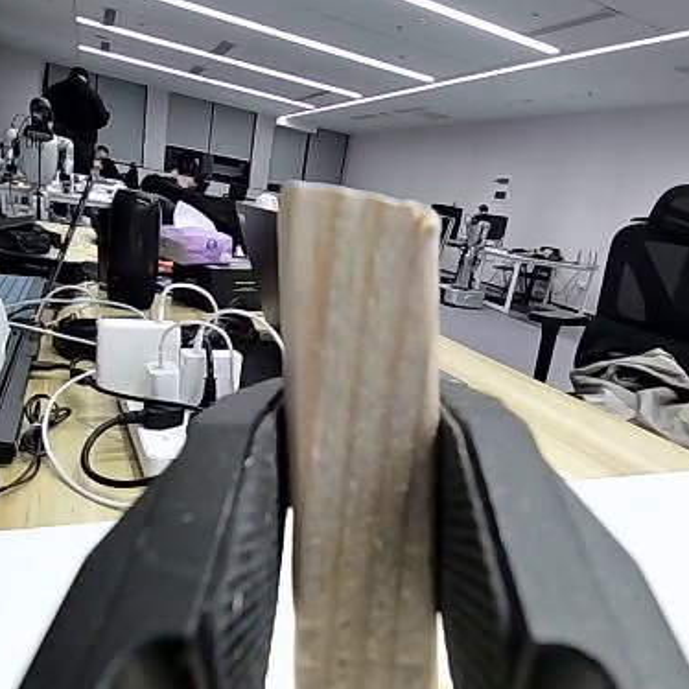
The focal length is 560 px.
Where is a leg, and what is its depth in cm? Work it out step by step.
Location: (360, 531)
Edge pixels: (291, 495), (432, 495)
Size in pixels = 432 − 291 = 141 px
True size ≈ 2.1 cm
Distance = focal length × true size ÷ size in pixels = 560 × 2.1 ÷ 141 = 8.3 cm
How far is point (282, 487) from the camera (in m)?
0.085
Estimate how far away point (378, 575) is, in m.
0.084
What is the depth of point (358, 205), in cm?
7.8
